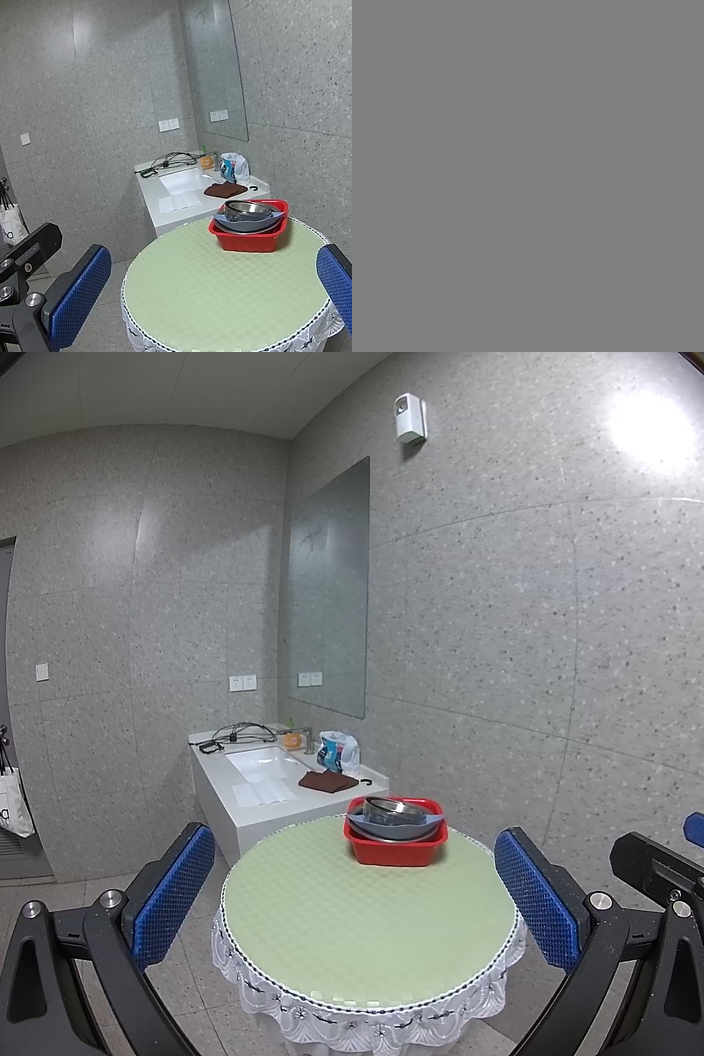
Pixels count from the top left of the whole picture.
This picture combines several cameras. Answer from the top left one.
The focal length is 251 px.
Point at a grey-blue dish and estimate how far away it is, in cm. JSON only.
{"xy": [246, 224], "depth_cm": 64.4}
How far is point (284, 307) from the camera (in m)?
0.469
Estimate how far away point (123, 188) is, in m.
2.037
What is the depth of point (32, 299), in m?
0.071
